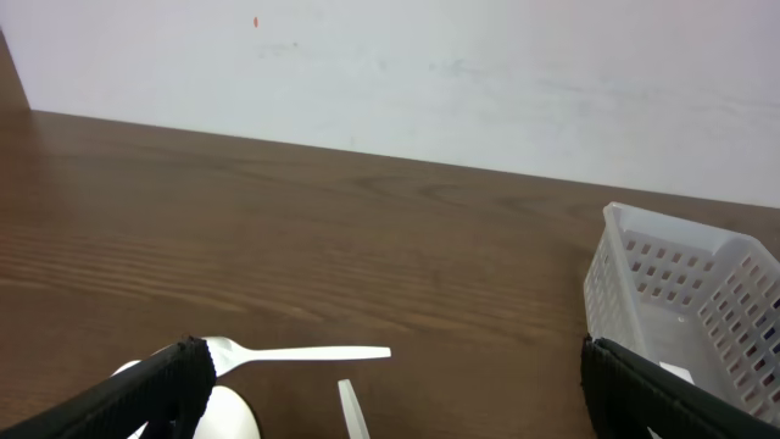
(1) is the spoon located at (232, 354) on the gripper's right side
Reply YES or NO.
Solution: NO
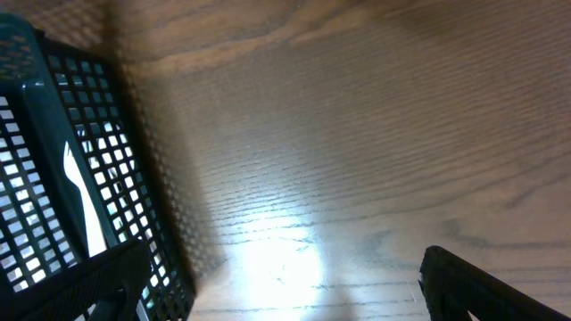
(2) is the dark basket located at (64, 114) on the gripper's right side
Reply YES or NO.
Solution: NO
